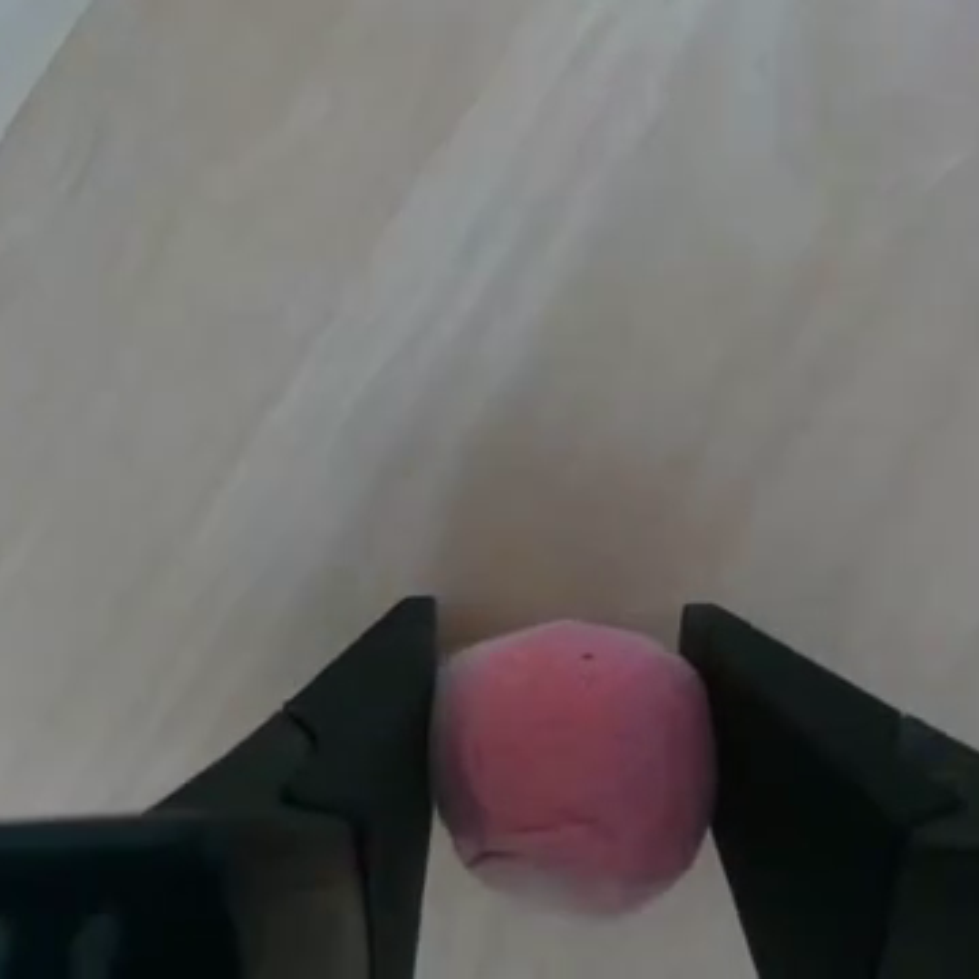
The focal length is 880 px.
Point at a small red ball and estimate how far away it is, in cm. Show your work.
Location: (572, 749)
Edges: (573, 624), (573, 906)
Apparent span = 906 - 624 = 282 px
Actual span ≈ 2.6 cm
Depth = focal length · actual span / apparent span = 880 · 2.6 / 282 = 8.1 cm
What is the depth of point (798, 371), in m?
0.112
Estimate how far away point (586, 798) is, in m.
0.079
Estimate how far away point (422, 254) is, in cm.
11.0
